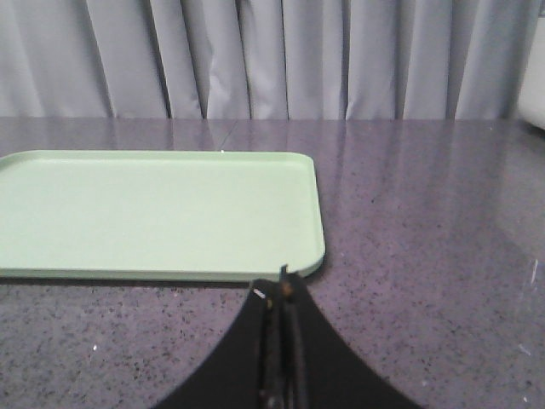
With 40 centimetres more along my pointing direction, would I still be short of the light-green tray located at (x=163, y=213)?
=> No
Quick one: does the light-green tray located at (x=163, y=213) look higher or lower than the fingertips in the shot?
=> Higher
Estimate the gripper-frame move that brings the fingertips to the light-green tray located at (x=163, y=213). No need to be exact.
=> Left 10 centimetres / down 8 centimetres / forward 26 centimetres
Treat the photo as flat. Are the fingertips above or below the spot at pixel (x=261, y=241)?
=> Below
